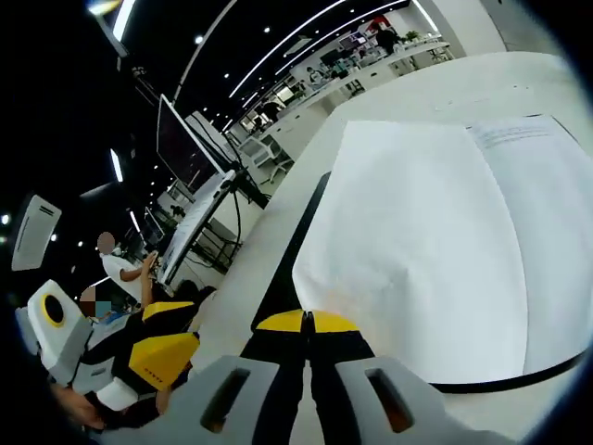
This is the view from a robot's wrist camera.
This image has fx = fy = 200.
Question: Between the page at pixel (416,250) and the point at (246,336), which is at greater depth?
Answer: the point at (246,336)

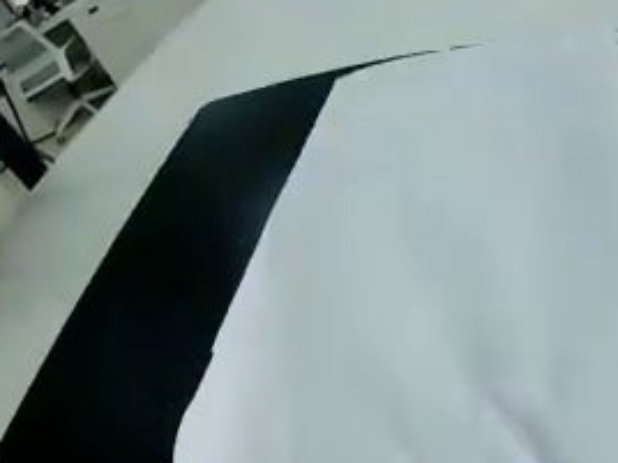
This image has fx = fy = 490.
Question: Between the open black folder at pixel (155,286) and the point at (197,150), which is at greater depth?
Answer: the point at (197,150)

